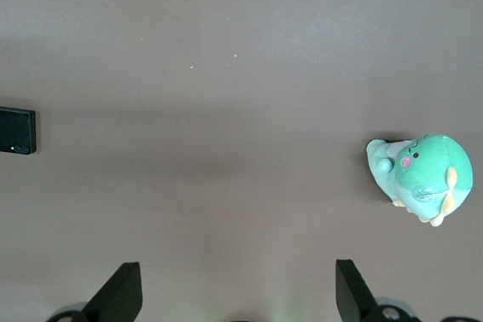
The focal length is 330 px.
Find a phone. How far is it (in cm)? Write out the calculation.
Pixel: (13, 131)
Endpoints: (13, 108), (13, 153)
Apparent size = 153 − 108 = 45 px
True size ≈ 8.6 cm
Depth = focal length × true size ÷ apparent size = 330 × 8.6 ÷ 45 = 63.1 cm
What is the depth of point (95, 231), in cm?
66.9
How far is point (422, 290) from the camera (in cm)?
69.1
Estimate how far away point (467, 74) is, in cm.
58.2
